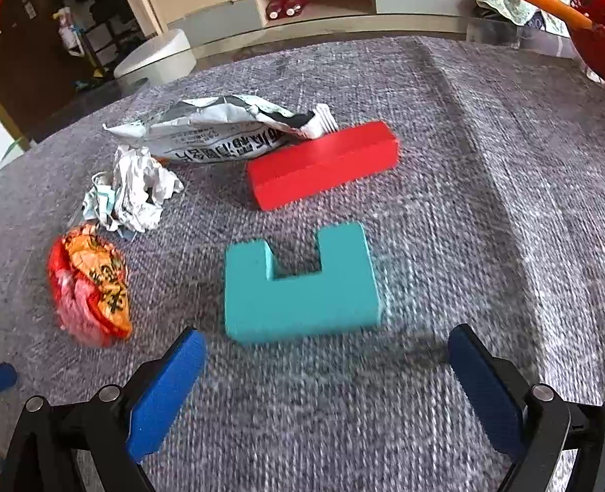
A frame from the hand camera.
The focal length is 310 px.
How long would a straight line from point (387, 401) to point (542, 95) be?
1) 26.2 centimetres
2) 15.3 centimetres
1
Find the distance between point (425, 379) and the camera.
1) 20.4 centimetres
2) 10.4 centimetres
2
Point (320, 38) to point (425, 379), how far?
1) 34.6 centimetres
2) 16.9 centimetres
1
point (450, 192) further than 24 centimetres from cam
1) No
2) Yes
1
